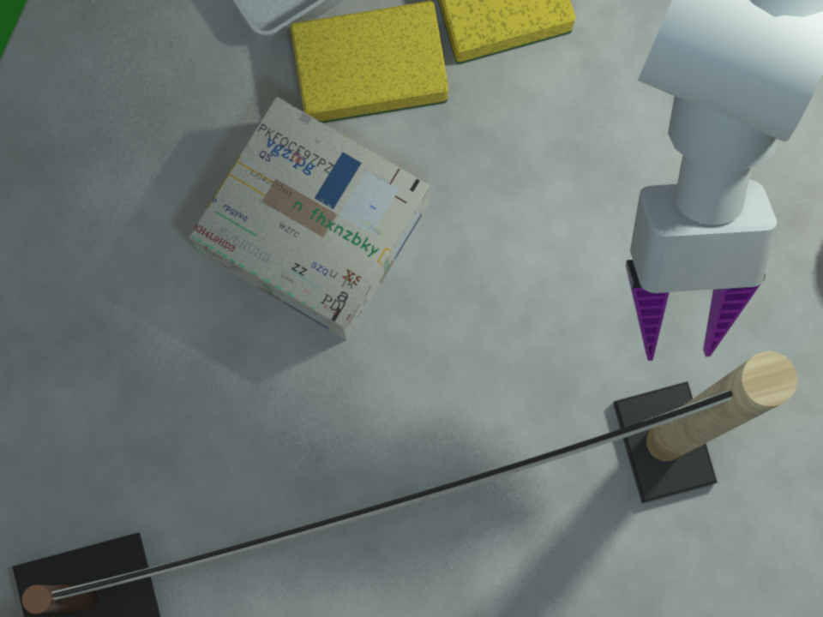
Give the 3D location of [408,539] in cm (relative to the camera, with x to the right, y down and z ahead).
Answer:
(-0.2, 17.7, 143.4)

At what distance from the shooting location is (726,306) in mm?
1245

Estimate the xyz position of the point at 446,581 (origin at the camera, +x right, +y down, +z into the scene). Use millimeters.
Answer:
(26, 208, 1429)

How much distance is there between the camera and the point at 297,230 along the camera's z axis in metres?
1.398

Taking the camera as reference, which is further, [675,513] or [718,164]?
[675,513]

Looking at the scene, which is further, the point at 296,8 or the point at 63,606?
the point at 296,8

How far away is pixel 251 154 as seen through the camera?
1.407 meters

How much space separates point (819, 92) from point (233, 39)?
1.534 ft

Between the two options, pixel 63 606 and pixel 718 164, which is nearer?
pixel 718 164

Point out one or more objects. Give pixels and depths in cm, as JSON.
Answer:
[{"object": "sponge", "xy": [370, 62], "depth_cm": 145.0}]

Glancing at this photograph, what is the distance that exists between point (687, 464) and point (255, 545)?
1.150ft

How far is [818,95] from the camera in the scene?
58.44 inches

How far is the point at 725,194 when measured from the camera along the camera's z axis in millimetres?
1147

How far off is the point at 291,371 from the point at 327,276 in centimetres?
9.9

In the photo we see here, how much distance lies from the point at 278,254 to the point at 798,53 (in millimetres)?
481

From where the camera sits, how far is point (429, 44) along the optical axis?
57.17 inches

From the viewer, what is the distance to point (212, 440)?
1445mm

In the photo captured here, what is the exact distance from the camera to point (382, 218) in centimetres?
139.9
